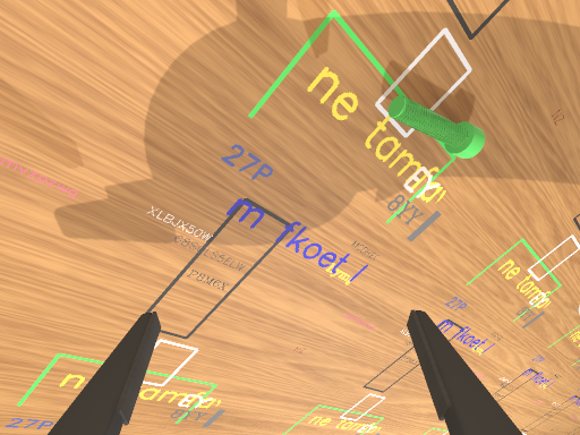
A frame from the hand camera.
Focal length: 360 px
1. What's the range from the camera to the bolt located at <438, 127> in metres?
Around 0.156 m.
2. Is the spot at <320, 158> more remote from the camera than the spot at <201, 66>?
Yes.
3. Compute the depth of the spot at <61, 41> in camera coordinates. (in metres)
Around 0.111 m.
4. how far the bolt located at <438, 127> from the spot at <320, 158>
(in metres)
Around 0.053 m.
